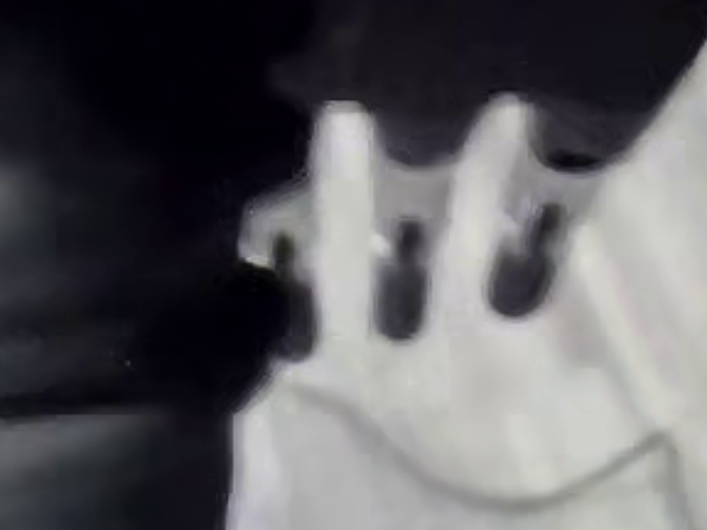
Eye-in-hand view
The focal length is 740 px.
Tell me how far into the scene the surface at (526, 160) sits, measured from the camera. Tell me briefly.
Estimated at 14.9 centimetres.
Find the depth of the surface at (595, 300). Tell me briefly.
I'd estimate 57.9 centimetres.
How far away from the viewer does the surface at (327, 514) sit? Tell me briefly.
It's roughly 61.2 centimetres from the lens.
